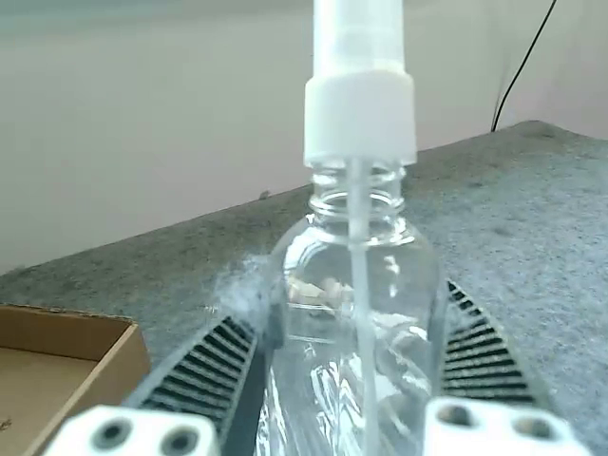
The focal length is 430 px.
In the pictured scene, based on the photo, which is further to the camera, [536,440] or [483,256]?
[483,256]

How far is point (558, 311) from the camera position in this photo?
1.016 ft

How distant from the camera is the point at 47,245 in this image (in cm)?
41.8

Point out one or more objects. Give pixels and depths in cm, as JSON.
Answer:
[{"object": "bottle", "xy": [351, 314], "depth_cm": 8.7}]

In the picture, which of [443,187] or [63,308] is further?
[443,187]

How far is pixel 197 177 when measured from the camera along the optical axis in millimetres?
464

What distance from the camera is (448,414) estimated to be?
71 millimetres

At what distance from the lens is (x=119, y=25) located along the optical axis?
37.8 centimetres

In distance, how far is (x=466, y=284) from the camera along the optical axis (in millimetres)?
344

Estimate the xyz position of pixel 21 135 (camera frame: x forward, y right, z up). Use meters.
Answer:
(0.375, -0.246, 0.080)

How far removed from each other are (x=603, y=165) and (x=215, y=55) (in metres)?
0.472

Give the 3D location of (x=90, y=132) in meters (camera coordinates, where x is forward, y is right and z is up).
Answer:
(0.399, -0.197, 0.088)

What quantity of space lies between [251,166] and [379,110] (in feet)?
1.390

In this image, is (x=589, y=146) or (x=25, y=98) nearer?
(x=25, y=98)

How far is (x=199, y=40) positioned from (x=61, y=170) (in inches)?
7.04

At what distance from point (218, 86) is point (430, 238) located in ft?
0.855

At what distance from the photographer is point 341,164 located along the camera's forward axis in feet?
0.254

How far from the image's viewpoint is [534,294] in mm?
328
